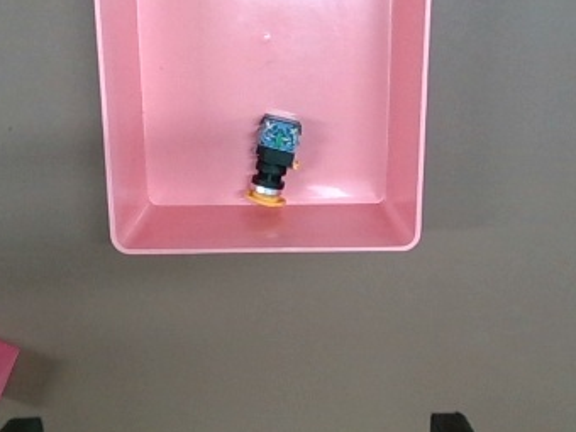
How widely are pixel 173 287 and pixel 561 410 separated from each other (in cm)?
41.4

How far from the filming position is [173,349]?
653 mm

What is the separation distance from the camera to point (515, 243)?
2.049ft

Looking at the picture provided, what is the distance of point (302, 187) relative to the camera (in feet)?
1.981

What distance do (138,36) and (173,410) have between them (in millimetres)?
371

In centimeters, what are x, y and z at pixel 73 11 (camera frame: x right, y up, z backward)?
(-18.5, 17.7, -55.5)

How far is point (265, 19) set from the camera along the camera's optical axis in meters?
0.558

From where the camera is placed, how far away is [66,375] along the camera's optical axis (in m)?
0.659

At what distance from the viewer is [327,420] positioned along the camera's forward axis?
679 millimetres

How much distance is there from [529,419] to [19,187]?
555mm

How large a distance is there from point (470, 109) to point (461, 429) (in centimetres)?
48.4

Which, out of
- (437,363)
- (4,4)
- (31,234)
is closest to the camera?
(4,4)

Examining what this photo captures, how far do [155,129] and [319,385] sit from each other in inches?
11.85

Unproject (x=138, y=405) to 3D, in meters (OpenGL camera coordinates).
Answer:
(-0.152, -0.192, -0.671)

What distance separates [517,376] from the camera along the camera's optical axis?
66.8cm

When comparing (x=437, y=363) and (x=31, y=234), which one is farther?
(x=437, y=363)

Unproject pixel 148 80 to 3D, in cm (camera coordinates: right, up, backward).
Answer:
(-12.3, 12.0, -57.3)

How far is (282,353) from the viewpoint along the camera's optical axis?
0.656 metres

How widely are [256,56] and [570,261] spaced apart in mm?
355

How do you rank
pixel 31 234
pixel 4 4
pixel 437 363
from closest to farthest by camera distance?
pixel 4 4 → pixel 31 234 → pixel 437 363

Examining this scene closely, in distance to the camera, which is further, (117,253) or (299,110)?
(117,253)

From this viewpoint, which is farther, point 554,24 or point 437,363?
point 437,363

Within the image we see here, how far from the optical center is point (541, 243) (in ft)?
2.050
